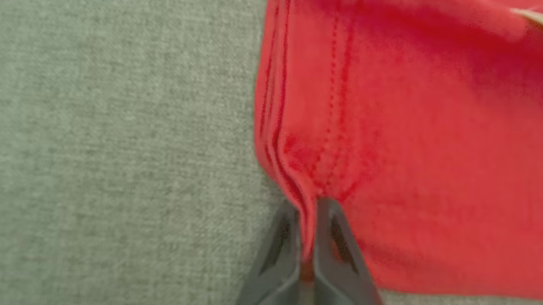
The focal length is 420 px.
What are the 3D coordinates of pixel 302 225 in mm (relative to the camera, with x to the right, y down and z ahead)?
(7, 16, 90)

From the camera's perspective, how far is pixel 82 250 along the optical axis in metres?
0.087

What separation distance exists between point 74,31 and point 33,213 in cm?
4.6

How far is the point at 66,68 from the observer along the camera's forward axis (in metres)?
0.102

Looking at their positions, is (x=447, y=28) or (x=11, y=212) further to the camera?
(x=447, y=28)

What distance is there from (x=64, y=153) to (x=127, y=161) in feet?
0.044

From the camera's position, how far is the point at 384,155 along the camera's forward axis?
0.339ft

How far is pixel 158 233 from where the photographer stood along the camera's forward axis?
90 mm

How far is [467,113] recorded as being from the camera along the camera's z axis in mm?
113

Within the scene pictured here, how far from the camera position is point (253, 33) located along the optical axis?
0.113 meters

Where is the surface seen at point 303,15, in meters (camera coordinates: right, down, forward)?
(0.009, -0.037, 0.116)

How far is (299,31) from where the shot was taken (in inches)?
4.48

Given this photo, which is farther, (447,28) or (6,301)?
(447,28)

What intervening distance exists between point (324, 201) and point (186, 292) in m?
0.035

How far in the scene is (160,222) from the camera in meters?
0.091

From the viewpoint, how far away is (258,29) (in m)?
0.113

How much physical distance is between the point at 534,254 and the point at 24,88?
0.422ft

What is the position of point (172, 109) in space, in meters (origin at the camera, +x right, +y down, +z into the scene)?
(-0.023, -0.010, 0.101)

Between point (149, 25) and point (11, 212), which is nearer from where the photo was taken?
point (11, 212)

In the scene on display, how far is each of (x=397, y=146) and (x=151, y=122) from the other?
60mm
